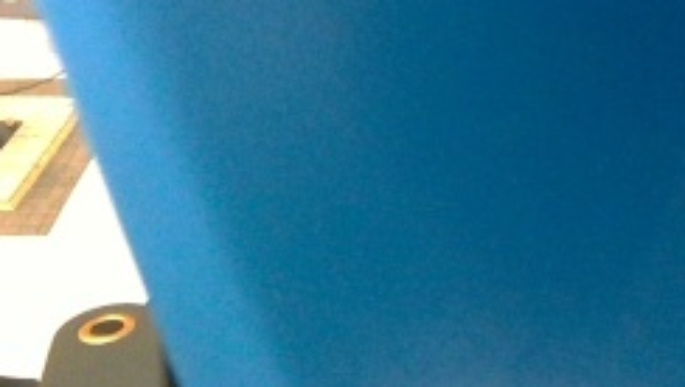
A straight line from the surface at (35, 121) to the surface at (57, 368) would be 5.2ft long.
The depth of the surface at (18, 4) is 6.2ft.
The nearer to the camera, of the surface at (133, 379) and the surface at (4, 32), is the surface at (133, 379).
